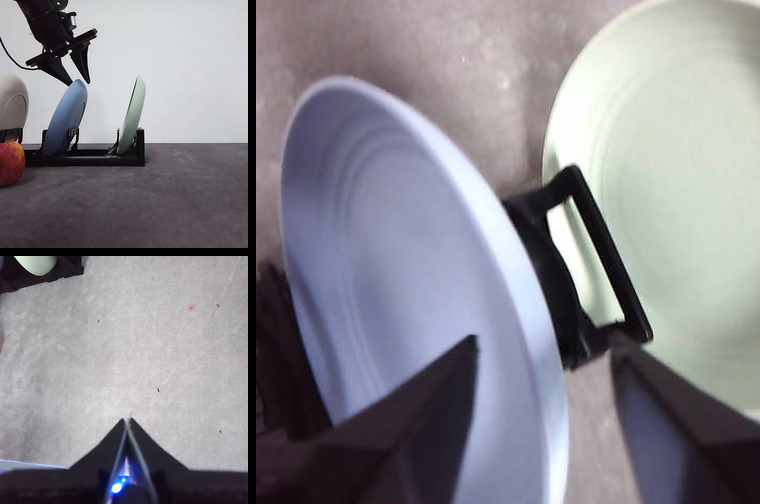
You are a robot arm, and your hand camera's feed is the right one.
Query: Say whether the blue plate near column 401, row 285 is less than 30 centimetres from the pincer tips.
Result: yes
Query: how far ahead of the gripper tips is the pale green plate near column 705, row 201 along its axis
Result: 13.3 centimetres
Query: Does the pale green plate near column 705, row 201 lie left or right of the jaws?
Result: right
